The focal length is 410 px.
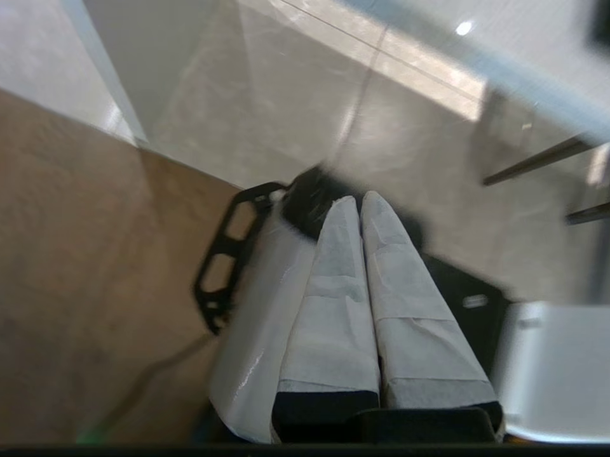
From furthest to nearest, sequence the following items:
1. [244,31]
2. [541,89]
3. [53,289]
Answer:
[244,31] > [53,289] > [541,89]

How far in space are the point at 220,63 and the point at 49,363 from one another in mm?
907

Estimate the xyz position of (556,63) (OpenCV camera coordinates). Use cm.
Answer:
(26.0, -17.1, 41.5)

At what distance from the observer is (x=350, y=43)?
1.317m

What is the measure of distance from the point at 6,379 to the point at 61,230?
34.0 cm

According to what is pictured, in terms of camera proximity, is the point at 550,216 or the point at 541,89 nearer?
the point at 541,89

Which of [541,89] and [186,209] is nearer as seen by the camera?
[541,89]

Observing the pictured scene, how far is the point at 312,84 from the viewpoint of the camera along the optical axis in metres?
1.280

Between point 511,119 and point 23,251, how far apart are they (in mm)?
1511

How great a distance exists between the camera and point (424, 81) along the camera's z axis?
1.367 meters

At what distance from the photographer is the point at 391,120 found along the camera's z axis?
1.325m

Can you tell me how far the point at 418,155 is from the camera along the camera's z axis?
133.6 centimetres

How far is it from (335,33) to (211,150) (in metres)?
0.554

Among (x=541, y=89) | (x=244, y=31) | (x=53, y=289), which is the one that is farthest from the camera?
(x=244, y=31)

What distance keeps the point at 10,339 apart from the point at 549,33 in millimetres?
1120

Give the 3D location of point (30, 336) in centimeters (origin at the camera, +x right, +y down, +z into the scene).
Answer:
(-60.6, 23.9, 92.3)

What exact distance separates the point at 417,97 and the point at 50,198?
1.103 metres

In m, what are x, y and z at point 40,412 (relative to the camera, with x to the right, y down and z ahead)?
(-0.568, 0.398, 0.895)

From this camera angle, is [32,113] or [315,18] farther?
[315,18]

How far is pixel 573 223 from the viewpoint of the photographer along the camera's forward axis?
1.425m

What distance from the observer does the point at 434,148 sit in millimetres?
1350

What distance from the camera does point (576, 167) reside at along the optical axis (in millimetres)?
1452

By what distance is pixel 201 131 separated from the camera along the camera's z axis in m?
1.178
